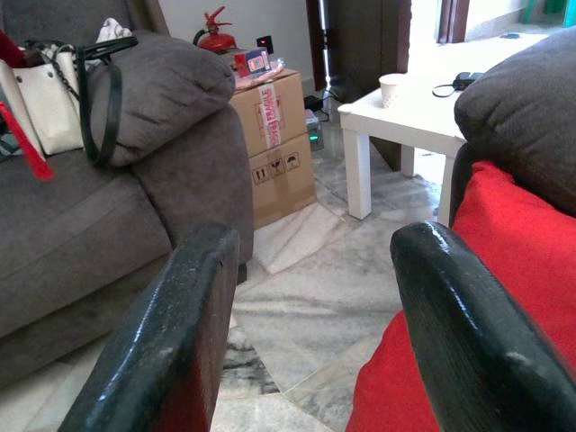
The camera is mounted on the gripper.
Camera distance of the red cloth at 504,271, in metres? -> The camera sees the red cloth at 504,271 at a depth of 0.337 meters.
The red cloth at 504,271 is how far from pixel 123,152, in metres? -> Straight-line distance, pixel 123,152 to the red cloth at 504,271: 0.581 meters.
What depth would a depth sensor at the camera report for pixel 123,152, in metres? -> The depth of pixel 123,152 is 0.621 meters.
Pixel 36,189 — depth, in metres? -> Pixel 36,189 is at a depth of 0.637 meters.
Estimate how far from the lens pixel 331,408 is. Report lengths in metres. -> The estimated depth of pixel 331,408 from the camera is 0.694 meters.
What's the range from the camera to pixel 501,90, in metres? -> The range from the camera to pixel 501,90 is 0.384 meters.
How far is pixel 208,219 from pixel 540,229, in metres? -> Pixel 208,219 and pixel 540,229 are 0.611 meters apart.
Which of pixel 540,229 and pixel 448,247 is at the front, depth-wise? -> The nearer to the camera, of pixel 540,229 and pixel 448,247, is pixel 448,247.
